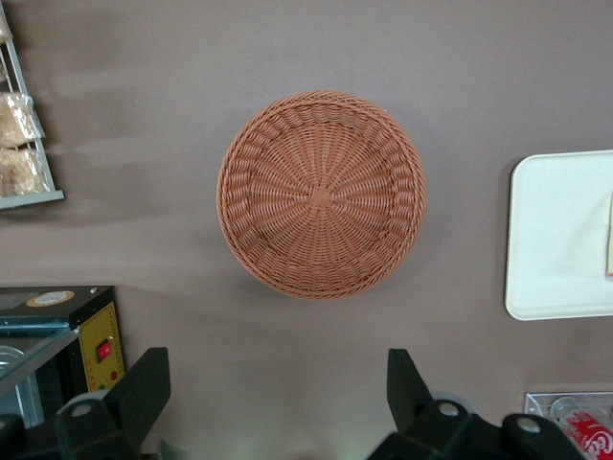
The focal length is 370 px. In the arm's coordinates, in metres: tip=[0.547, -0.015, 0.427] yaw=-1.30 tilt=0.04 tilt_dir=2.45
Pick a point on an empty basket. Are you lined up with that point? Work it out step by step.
Empty basket: at (322, 195)
Where the gripper would land: (307, 218)
Offset right in the image ~ 0.022 m
Offset up in the image ~ 0.035 m
Image right, in the arm's axes = (cos(yaw), sin(yaw)) = (cos(-1.30), sin(-1.30)) = (0.267, -0.964)
Image up, in the arm's axes = (-sin(yaw), cos(yaw)) = (0.964, 0.267)
Move = offset right * image right + offset up * image up = 0.022 * (0.267, -0.964) + 0.035 * (0.964, 0.267) = (0.040, -0.012) m
Goal = tip + move = (0.547, -0.015) + (0.040, -0.012) = (0.587, -0.027) m
Length of the move = sqrt(0.040**2 + (-0.012)**2) = 0.042 m
Lined up (within 0.02 m)? 0.042 >= 0.02, so no
